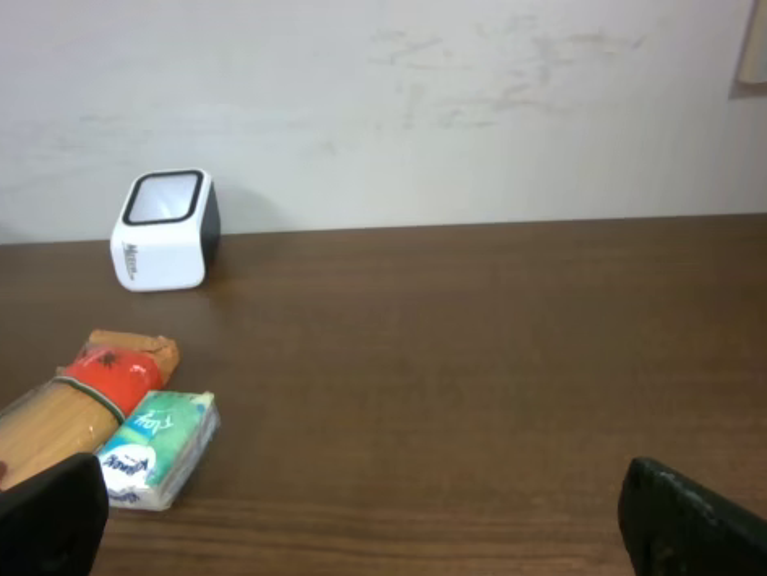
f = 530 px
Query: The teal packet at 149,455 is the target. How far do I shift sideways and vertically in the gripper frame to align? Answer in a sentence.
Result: Move the gripper 12.1 centimetres to the left and 13.9 centimetres down.
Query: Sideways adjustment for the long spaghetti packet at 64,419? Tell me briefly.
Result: Estimate: 18.6 centimetres to the left.
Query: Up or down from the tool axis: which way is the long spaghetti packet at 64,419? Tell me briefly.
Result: The gripper should go down.
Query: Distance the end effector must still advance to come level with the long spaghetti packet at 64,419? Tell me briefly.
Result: 19.0 centimetres more.
